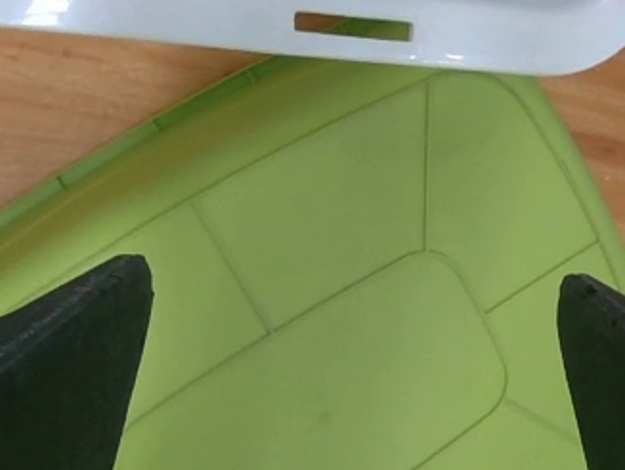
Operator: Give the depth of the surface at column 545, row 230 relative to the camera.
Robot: 324 mm from the camera.
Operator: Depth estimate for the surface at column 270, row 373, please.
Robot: Roughly 312 mm.
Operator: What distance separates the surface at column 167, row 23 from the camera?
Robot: I'd estimate 217 mm.
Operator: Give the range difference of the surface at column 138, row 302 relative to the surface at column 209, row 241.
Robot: Close to -147 mm.
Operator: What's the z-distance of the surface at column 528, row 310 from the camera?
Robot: Looks like 330 mm.
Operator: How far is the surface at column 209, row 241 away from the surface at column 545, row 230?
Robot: ~146 mm
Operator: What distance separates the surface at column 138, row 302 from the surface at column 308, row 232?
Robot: Just about 159 mm.
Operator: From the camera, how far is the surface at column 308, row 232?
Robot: Depth: 303 mm.
